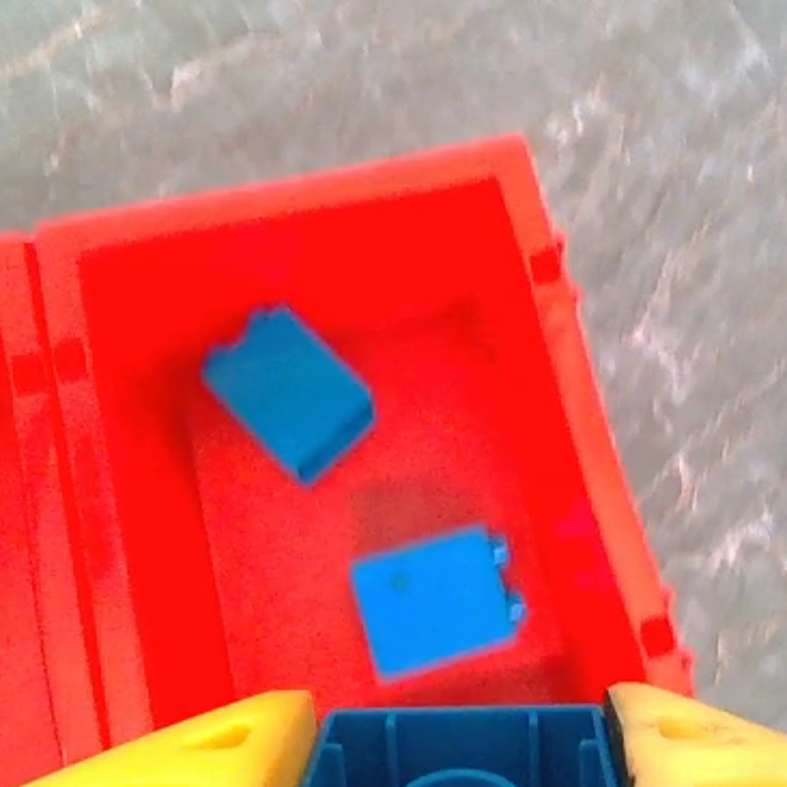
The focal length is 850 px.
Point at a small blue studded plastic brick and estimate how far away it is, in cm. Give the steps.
Position in the image: (435, 603)
Edges: (364, 621), (503, 583)
Size in the image = √((503 − 364)² + (621 − 583)²) = 144 px
Actual size ≈ 3.8 cm
Depth = focal length × actual size ÷ size in the image = 850 × 3.8 ÷ 144 = 22.4 cm
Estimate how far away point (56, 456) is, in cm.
18.4
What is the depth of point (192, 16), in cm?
29.9
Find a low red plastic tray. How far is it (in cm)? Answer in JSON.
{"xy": [52, 560], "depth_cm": 17.9}
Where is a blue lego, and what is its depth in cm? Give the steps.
Position in the image: (282, 381)
Edges: (250, 429), (333, 351)
Size in the image = √((333 − 250)² + (429 − 351)²) = 114 px
Actual size ≈ 3.2 cm
Depth = focal length × actual size ÷ size in the image = 850 × 3.2 ÷ 114 = 23.9 cm
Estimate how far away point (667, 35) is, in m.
0.308
